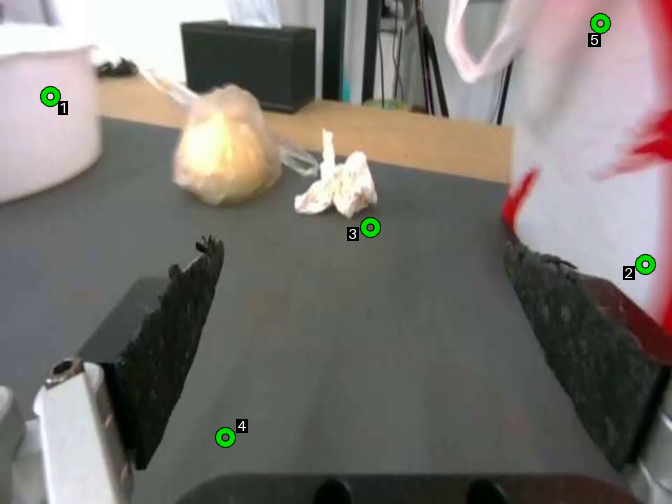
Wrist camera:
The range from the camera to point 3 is 29.2 cm.
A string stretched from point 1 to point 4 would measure 29.4 cm.
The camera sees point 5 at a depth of 13.3 cm.
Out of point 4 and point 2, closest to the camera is point 2.
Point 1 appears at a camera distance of 29.3 cm.
